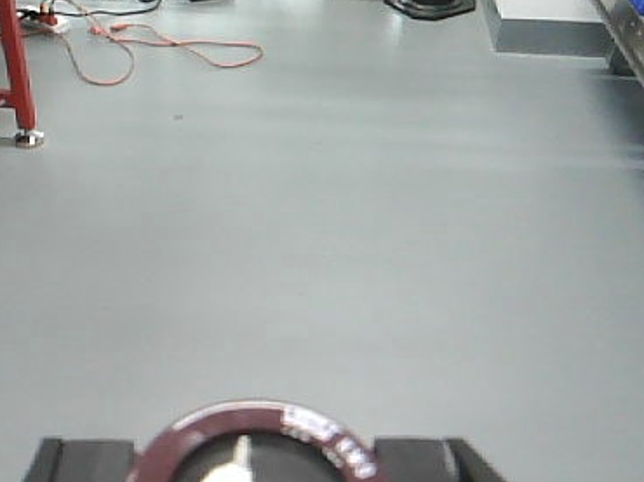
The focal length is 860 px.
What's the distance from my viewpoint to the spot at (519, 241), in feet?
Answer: From the viewpoint of this photo, the spot at (519, 241) is 6.6 ft away.
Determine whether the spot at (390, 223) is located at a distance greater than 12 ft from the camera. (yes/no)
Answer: No
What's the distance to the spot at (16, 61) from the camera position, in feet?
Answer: From the viewpoint of this photo, the spot at (16, 61) is 6.9 ft away.
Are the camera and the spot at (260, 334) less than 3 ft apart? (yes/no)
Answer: No
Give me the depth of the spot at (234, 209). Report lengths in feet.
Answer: The estimated depth of the spot at (234, 209) from the camera is 6.7 ft.
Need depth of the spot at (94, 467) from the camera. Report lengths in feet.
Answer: The image puts the spot at (94, 467) at a depth of 0.4 ft.
